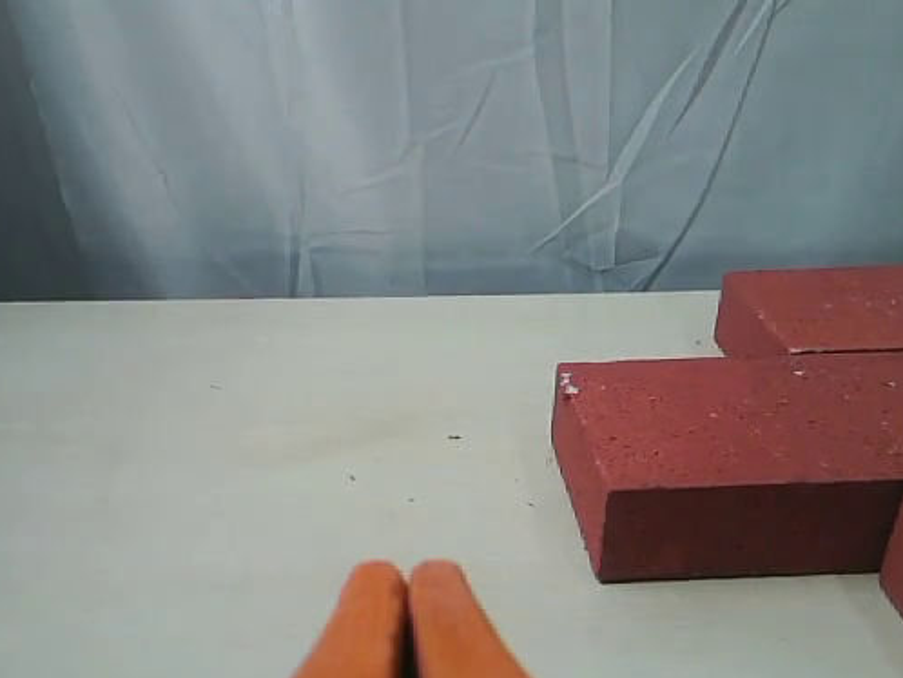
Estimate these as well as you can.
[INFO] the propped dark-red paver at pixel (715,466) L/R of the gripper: right
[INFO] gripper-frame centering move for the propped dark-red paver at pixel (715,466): right 13.8 cm / down 9.5 cm
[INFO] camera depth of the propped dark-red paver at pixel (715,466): 39.2 cm
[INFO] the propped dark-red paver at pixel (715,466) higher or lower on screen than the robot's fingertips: higher
